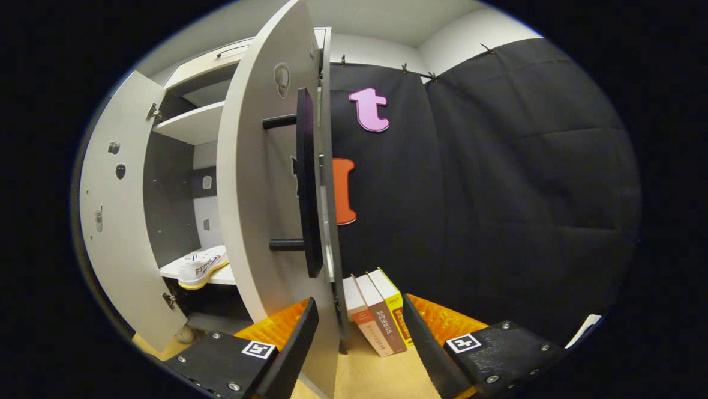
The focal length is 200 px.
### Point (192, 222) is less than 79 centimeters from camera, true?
Yes

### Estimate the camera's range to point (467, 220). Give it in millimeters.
I'd say 732 millimeters.

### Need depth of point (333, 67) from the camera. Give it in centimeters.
Point (333, 67) sits about 76.5 centimeters away.

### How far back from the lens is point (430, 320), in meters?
Looks like 0.094 meters.

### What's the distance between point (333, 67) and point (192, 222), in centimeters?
Approximately 103.8 centimeters.

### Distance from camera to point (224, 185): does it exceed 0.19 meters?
No

